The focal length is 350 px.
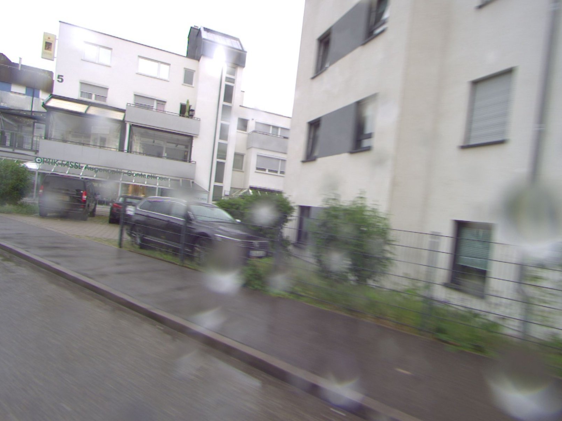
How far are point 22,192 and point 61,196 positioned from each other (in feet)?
9.46

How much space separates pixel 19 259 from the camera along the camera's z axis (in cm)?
707

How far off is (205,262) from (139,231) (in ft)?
10.5

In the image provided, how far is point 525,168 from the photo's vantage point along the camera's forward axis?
19.4ft

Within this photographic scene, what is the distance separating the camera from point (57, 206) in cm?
1585

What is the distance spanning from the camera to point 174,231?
25.1ft

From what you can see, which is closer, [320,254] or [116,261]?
[320,254]

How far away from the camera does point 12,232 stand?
1024 centimetres

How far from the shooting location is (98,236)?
11883 millimetres

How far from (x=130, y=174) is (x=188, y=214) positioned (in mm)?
22008

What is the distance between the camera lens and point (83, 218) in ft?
54.9

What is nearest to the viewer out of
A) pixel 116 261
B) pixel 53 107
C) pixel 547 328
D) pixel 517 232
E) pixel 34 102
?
pixel 547 328

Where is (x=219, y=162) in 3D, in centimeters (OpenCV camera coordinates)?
(-517, -386, 2972)

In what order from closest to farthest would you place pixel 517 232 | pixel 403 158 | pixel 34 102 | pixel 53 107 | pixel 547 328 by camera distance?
pixel 547 328 → pixel 517 232 → pixel 403 158 → pixel 53 107 → pixel 34 102

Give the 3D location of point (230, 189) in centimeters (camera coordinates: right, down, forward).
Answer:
(-433, -168, 2985)

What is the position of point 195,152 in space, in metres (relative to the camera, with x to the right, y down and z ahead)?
(-6.93, -4.58, 28.72)

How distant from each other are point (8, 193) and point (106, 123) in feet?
41.5

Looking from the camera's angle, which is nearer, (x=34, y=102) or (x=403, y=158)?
(x=403, y=158)

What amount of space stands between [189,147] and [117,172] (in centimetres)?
654

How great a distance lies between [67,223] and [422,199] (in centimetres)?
1481

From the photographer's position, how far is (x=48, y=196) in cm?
1567

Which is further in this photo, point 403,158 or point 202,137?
point 202,137

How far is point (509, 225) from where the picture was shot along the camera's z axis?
609cm
